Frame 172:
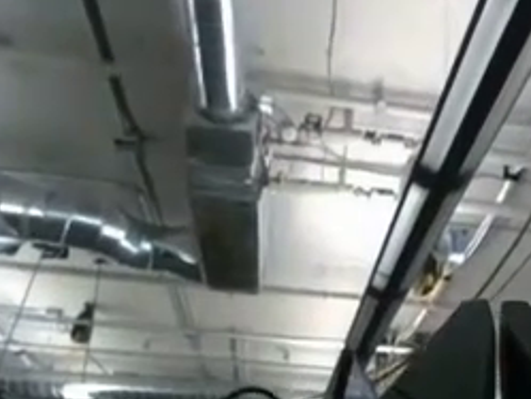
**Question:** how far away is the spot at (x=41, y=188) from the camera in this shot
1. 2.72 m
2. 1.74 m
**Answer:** 1

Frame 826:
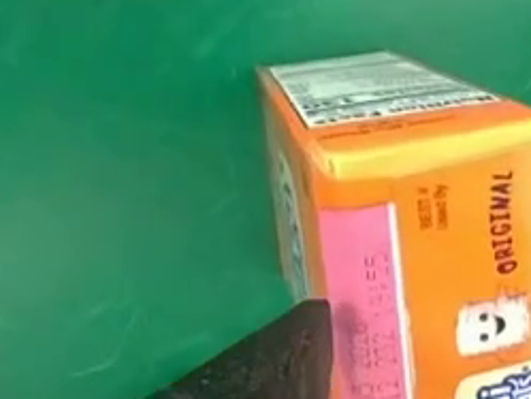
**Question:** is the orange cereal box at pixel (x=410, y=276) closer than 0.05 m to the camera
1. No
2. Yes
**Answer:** 1

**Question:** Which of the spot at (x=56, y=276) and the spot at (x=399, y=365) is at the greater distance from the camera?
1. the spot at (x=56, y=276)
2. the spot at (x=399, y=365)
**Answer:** 1

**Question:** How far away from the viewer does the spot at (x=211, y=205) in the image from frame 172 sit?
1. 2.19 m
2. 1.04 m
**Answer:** 1

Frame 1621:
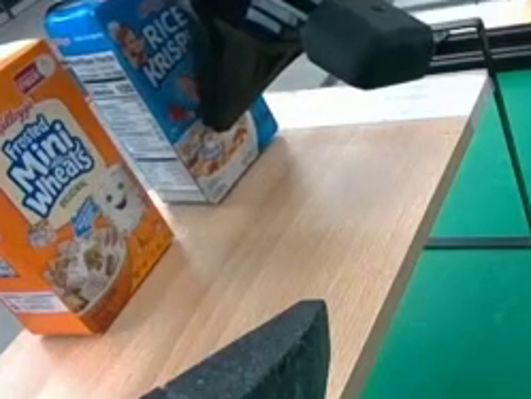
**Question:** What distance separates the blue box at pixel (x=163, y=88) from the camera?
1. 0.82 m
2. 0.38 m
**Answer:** 2

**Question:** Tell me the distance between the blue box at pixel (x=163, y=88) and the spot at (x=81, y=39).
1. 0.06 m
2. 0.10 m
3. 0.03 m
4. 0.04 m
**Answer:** 4

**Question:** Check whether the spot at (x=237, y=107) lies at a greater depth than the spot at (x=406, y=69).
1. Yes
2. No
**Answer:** 1

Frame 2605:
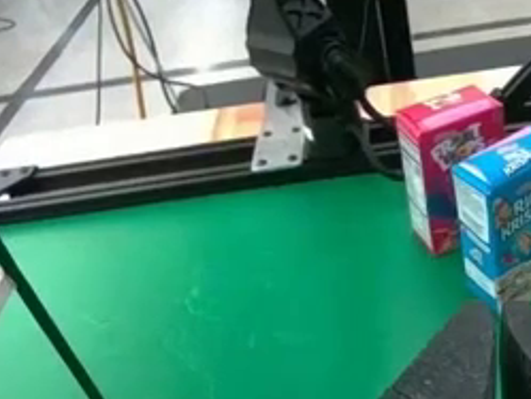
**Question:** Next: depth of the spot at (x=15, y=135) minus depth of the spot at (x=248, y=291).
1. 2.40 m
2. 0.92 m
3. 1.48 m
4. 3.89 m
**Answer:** 1

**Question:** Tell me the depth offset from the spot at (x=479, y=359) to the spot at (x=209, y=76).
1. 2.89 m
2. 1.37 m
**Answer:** 1

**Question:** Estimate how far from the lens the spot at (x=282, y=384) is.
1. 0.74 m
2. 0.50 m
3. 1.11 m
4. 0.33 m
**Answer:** 2

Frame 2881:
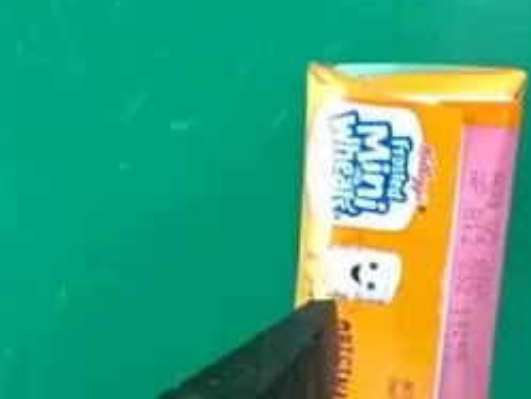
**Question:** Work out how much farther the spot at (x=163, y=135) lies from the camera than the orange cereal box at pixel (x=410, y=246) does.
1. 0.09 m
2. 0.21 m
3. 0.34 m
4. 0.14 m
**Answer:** 4

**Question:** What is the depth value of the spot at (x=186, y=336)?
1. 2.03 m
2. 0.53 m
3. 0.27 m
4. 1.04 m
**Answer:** 3

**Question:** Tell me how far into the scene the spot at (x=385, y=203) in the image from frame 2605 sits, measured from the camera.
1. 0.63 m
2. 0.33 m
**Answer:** 1

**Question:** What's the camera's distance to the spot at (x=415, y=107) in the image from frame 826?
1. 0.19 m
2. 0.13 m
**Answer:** 2

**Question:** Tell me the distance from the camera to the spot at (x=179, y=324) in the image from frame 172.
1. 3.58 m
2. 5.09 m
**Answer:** 1

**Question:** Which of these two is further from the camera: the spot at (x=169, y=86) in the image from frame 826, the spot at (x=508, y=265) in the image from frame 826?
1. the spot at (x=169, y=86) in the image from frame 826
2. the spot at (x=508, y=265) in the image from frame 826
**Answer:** 1

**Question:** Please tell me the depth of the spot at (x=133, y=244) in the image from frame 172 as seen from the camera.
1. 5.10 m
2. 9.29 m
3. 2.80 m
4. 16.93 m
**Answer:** 3

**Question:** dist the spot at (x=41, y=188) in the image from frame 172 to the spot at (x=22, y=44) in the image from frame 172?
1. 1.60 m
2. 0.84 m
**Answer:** 2

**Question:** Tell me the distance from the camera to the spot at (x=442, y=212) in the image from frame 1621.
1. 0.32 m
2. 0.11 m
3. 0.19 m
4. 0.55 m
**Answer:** 4

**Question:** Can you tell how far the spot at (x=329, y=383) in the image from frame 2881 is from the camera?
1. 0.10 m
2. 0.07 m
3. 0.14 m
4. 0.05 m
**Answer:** 1

